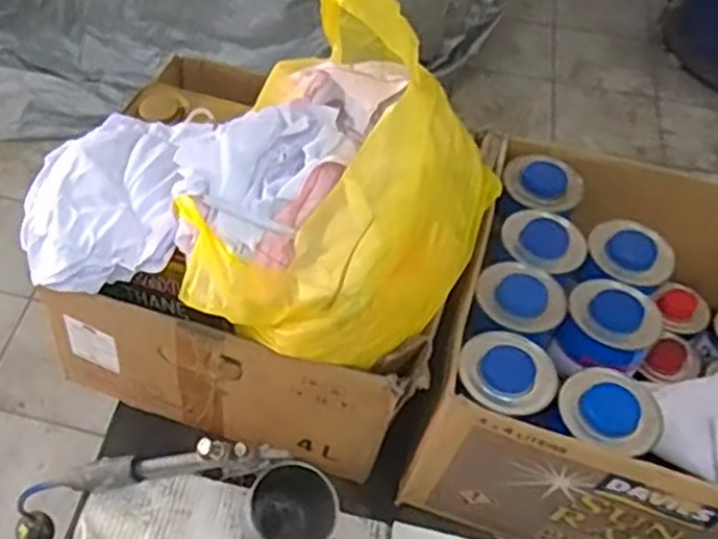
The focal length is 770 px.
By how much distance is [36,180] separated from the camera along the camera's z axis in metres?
0.717

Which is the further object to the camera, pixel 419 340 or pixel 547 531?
pixel 547 531

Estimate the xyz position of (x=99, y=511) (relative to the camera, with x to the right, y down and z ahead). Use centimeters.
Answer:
(-26.9, 25.0, 75.4)

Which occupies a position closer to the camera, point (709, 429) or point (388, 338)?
point (388, 338)

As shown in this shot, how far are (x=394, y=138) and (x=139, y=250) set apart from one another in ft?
0.794

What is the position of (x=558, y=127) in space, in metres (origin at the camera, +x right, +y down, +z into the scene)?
(0.528, -0.390, 2.322)

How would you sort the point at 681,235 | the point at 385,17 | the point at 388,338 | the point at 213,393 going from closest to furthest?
1. the point at 385,17
2. the point at 388,338
3. the point at 213,393
4. the point at 681,235

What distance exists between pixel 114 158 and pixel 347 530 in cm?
44.5

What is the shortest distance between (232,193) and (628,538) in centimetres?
48.0

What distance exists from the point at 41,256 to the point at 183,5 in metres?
1.497

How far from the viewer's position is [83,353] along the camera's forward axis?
0.787 metres

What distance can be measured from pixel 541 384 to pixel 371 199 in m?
0.228

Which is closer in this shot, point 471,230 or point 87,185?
point 87,185

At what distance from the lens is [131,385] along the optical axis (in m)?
0.810

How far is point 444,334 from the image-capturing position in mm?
722

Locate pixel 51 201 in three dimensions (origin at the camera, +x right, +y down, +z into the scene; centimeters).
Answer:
(-28.9, -6.4, 68.8)

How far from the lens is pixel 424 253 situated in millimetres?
665

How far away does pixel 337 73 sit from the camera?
2.354ft

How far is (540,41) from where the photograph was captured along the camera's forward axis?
259.7 cm

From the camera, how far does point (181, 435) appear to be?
2.683 ft

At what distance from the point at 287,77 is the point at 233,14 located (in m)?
1.373

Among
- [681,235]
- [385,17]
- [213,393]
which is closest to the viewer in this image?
[385,17]

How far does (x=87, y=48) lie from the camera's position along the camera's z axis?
2.100 meters
